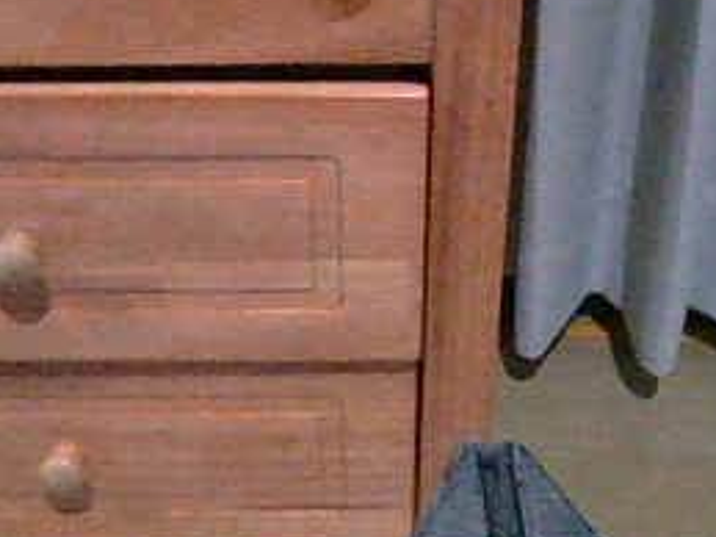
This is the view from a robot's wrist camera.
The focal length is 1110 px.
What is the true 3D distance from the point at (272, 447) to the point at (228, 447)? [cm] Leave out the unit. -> 2.4
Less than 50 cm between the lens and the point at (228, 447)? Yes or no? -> no
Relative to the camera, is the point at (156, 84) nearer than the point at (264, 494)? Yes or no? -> yes
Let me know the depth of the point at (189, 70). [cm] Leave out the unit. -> 49.9
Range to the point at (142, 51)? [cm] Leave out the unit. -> 48.2
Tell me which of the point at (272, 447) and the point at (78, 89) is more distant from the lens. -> point at (272, 447)
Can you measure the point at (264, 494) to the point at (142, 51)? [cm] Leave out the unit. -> 27.4
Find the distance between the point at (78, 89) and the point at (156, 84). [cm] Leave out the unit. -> 3.4
